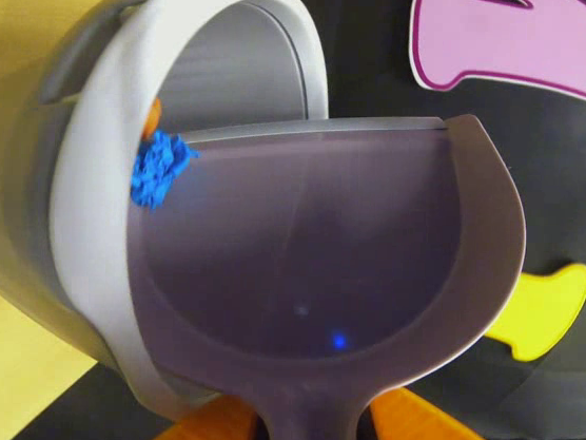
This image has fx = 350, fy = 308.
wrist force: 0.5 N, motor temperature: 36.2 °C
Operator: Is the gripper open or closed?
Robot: Closed around a handle
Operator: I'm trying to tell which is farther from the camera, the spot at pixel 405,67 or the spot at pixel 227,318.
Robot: spot at pixel 405,67
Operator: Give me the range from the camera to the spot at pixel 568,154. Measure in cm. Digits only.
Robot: 27.5
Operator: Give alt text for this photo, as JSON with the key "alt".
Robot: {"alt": "A greyish-purple dustpan tilted into a grey bin, with crumpled blue material at the bin's rim and pink and yellow flat shapes on a black surface."}
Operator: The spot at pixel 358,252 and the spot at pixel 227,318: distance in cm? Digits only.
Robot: 7.0
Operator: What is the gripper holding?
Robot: The gripper is holding a greyish-purple dustpan by its handle.
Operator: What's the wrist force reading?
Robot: The wrist force reading is 0.5 N.
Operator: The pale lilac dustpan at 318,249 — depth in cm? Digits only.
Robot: 15.7
